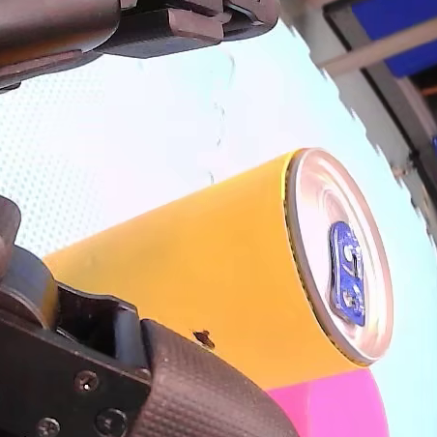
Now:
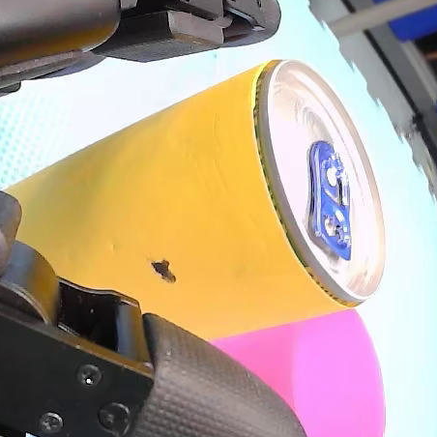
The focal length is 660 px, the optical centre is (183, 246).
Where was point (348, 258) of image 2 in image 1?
[362, 325]
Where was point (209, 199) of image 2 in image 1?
[245, 278]
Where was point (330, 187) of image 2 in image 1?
[346, 262]
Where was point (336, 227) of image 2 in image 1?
[353, 298]
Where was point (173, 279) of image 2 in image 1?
[212, 346]
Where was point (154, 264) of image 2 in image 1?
[195, 333]
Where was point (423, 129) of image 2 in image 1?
[420, 165]
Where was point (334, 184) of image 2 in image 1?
[350, 259]
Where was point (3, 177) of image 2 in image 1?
[32, 238]
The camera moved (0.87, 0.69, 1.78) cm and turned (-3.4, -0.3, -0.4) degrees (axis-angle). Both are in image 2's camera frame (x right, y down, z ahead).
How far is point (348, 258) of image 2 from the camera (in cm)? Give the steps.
Match in image 1: (362, 325)
Lens distortion: too large to triangulate
Estimated depth ≈ 12.2 cm
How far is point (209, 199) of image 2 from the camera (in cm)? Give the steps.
Match in image 1: (245, 278)
Lens distortion: small
Corrected for the turn = (245, 278) rotated by (3.4, 0.3, 0.4) degrees = (248, 239)
Parallax in y = 239 - 199 = 40 px
Pixels from centre = 239 - 246 = -7 px
Depth = (focal length · move down - pixels from centre · move ahead) / parallax = (660 · 0.69 - (-7) · 1.78) / 40 = (455.4 - (-12.46)) / 40 = 467.86 / 40 = 11.7 cm
